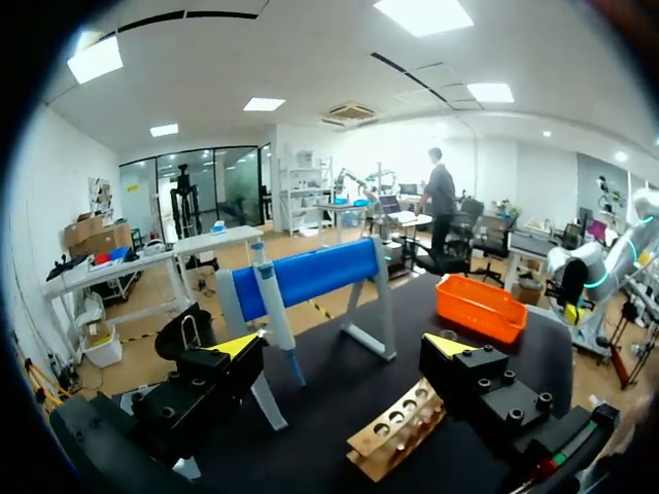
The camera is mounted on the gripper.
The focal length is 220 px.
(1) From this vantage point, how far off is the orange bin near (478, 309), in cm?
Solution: 49.2 cm from the camera.
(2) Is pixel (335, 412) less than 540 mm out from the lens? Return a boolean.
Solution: true
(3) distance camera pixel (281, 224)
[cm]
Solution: It's roughly 491.7 cm from the lens.
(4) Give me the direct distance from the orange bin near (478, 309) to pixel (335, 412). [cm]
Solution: Around 43.7 cm, point to point.
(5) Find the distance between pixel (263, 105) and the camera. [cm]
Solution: Somewhere near 287.4 cm.
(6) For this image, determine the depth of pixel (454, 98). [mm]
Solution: Roughly 2368 mm from the viewpoint.
